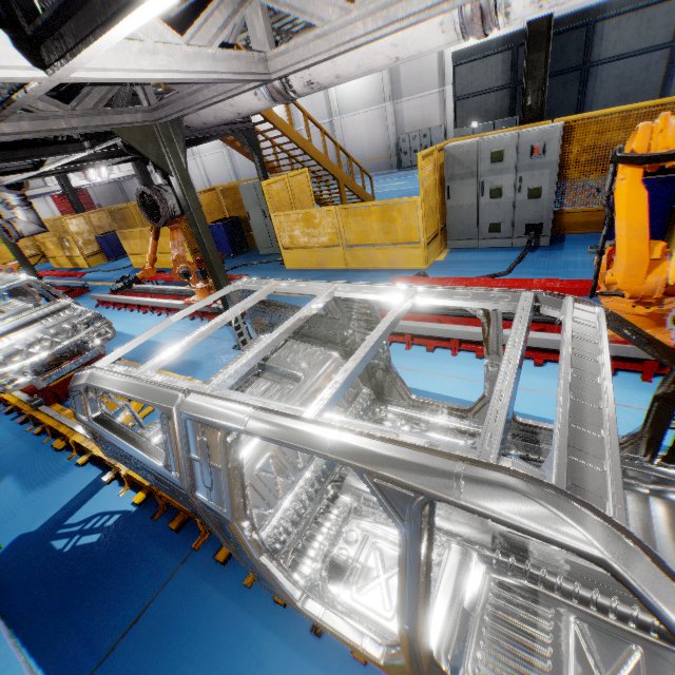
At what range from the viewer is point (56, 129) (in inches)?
139

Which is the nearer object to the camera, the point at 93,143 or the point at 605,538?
the point at 605,538

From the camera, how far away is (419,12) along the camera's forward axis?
252 cm

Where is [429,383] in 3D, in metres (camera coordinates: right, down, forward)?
(1.14, 0.56, 4.16)

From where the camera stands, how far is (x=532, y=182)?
6.62 meters

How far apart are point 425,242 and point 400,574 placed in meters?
6.73

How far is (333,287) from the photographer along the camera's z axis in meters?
2.51

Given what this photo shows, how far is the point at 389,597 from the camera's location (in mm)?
2070

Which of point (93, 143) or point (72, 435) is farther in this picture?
point (93, 143)

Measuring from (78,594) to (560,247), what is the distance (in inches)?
346

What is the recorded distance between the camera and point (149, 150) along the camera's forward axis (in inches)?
168

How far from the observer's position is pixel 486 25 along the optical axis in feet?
8.38

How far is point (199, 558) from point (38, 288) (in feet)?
21.0

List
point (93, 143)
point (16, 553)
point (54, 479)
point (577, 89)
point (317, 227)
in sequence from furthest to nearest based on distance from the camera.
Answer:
point (577, 89) > point (317, 227) > point (93, 143) > point (54, 479) > point (16, 553)

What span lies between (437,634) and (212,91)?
5.11 meters

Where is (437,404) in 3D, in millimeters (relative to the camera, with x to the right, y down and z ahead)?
(877, 589, 2971)

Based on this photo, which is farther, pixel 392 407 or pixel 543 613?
pixel 392 407

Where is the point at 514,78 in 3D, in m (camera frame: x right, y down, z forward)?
(5.95, -8.72, 11.37)

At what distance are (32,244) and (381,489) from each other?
26.9m

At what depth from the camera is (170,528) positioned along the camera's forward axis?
3.16m

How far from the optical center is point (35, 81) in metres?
1.93

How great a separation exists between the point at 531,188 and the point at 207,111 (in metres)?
5.97

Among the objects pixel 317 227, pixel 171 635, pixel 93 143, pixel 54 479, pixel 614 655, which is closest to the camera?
pixel 614 655
